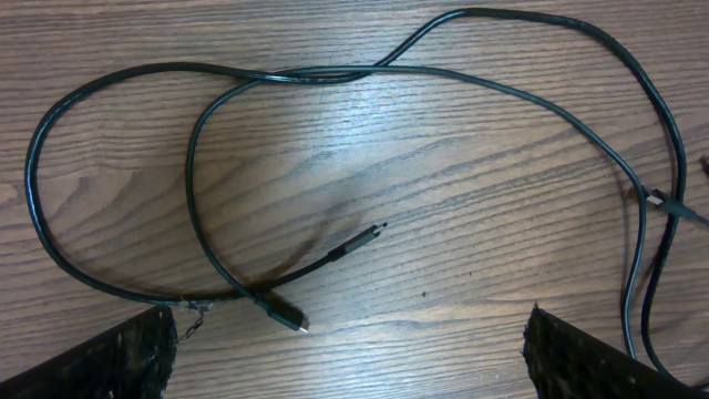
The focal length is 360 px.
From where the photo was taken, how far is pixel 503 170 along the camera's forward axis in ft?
0.823

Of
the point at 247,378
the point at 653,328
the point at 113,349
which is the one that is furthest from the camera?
the point at 653,328

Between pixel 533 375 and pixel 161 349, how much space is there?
9.4 centimetres

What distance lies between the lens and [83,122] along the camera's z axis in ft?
0.688

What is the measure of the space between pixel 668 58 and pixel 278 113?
0.276 meters

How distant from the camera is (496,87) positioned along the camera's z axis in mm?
240

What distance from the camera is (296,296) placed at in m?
0.245

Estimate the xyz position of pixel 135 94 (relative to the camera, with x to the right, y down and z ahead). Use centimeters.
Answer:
(-13.0, -6.2, 21.1)

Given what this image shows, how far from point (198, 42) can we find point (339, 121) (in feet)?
0.311

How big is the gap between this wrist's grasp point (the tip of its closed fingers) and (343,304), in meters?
0.161

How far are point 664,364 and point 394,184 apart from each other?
28.3 centimetres

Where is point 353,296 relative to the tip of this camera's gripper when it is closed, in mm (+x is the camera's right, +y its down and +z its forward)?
(0, 33, 156)

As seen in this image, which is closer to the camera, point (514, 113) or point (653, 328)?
point (514, 113)

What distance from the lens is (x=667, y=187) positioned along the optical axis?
0.272 m

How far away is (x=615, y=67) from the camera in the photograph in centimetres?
24.9

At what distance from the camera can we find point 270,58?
218mm

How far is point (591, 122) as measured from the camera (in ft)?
0.832

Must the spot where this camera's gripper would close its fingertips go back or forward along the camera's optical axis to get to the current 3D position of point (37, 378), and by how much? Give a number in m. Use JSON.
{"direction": "back", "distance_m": 0.038}

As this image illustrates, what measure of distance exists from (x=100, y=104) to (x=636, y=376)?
10.33 inches

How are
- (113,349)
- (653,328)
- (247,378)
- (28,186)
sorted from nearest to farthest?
(113,349) < (28,186) < (247,378) < (653,328)

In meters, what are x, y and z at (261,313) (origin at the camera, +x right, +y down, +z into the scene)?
(-0.064, 0.076, 0.244)

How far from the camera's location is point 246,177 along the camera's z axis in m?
0.228

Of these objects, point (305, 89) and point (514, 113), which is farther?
point (514, 113)

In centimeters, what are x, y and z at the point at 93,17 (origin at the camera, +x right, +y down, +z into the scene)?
(-14.9, -10.4, 20.2)

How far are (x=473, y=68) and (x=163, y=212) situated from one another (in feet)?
0.720

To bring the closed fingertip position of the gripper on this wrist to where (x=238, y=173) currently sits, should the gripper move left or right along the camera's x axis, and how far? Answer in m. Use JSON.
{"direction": "left", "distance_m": 0.073}

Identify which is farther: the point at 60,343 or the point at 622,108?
the point at 622,108
